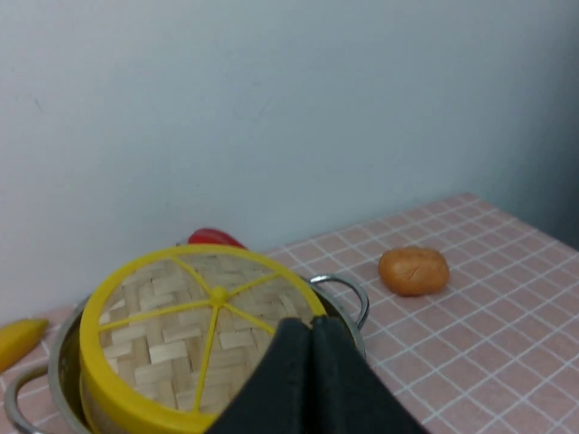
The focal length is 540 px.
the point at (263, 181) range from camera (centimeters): 72.2
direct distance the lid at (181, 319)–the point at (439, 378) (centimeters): 28.1
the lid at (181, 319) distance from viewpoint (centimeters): 44.9
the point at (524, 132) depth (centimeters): 106.1
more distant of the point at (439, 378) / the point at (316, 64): point at (316, 64)
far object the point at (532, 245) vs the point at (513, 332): point at (532, 245)
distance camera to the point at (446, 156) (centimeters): 94.6
